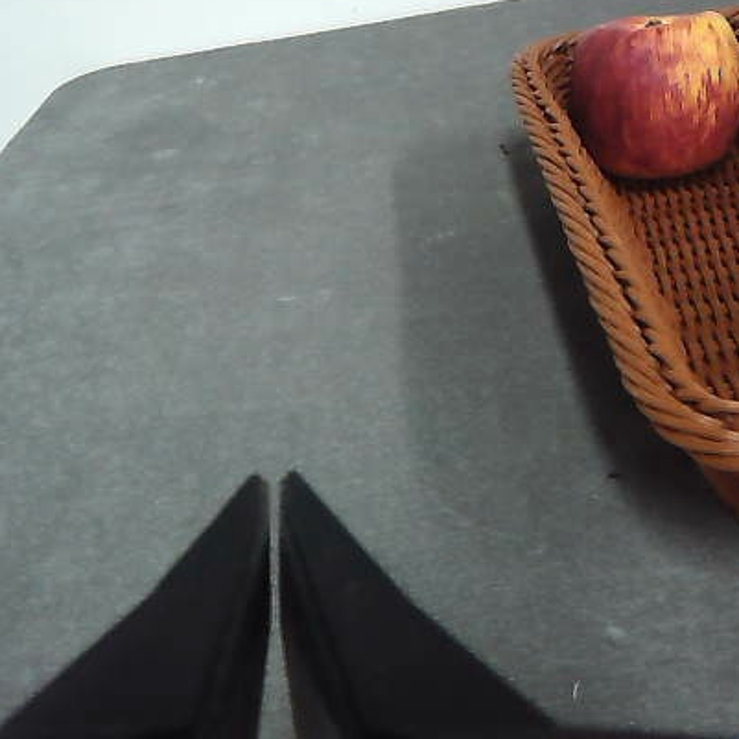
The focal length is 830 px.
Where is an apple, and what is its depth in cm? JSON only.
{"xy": [656, 80], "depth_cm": 34.2}
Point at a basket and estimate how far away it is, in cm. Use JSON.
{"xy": [693, 264], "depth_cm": 32.5}
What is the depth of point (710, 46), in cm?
34.0
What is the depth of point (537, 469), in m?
0.270
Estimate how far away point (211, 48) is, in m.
0.721
